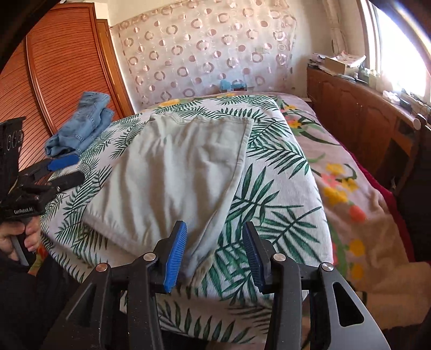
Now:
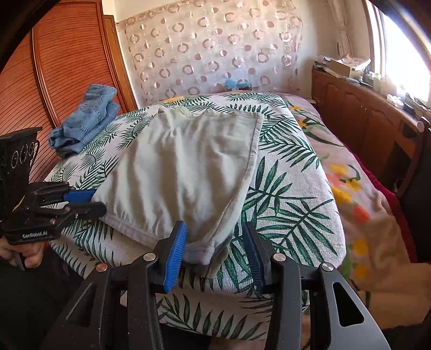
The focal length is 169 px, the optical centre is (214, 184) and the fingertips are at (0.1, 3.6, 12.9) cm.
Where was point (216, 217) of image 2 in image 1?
[199, 230]
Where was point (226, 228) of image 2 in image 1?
[208, 242]
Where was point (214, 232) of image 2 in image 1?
[197, 245]
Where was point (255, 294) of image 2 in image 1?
[238, 302]
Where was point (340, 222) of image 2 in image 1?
[327, 230]
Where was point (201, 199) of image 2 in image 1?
[187, 211]
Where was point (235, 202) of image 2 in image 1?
[218, 215]
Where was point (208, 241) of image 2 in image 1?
[190, 254]
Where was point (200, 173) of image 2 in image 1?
[187, 184]
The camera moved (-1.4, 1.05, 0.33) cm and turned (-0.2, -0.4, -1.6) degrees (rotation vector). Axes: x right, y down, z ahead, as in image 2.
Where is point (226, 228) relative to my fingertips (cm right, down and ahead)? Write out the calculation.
In image 1: (208, 242)
Lens distortion: small
With the camera's turn undone = (208, 242) rotated by (0.2, 0.4, 1.6) degrees = (208, 241)
Parallax in x = 208 − 226 = -18 px
Pixels from centre = 208 − 214 = -6 px
Depth = (focal length × move right − pixels from centre × move ahead) ÷ parallax = (169 × (-1.4) − (-6) × 0.33) ÷ (-18) = (-236.6 − (-1.98)) ÷ (-18) = -234.62 ÷ (-18) = 13.0 cm
Right of the camera = (x − centre x) × depth ÷ focal length = (226 − 214) × 13.0 ÷ 169 = 0.9 cm
Down from the camera = (y − centre y) × depth ÷ focal length = (228 − 184) × 13.0 ÷ 169 = 3.4 cm
From the fingertips = (right, down, depth) − fingertips = (0.9, 3.4, 13.0) − (0.1, 3.6, 12.9) = (0.8, -0.2, 0.1) cm
Between the fingers? yes
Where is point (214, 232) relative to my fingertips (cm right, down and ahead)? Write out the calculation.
In image 1: (197, 245)
Lens distortion: too large to triangulate
Depth ≈ 13.4 cm
Right of the camera = (x − centre x) × depth ÷ focal length = (214 − 214) × 13.4 ÷ 169 = 0.0 cm
Down from the camera = (y − centre y) × depth ÷ focal length = (232 − 184) × 13.4 ÷ 169 = 3.8 cm
From the fingertips = (right, down, depth) − fingertips = (0.0, 3.8, 13.4) − (0.1, 3.6, 12.9) = (-0.1, 0.2, 0.5) cm
Between the fingers? yes
